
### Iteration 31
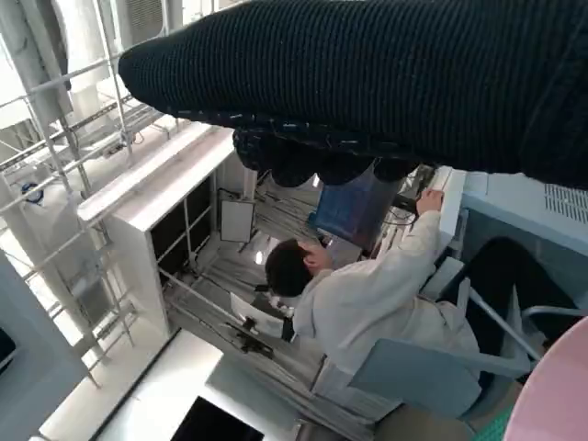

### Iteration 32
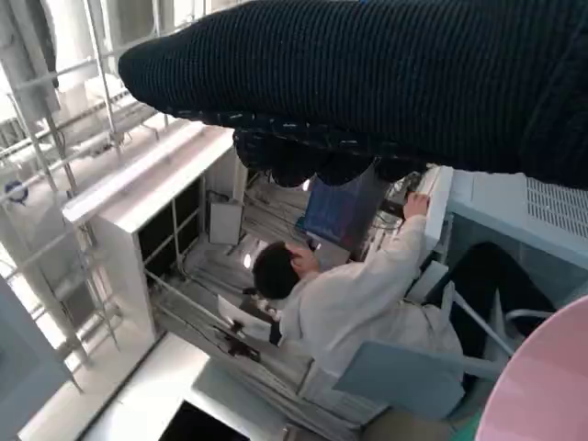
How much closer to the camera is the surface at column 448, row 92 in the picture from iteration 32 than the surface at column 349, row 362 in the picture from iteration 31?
101.3 centimeters
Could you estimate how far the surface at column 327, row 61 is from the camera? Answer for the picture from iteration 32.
7.6 centimeters
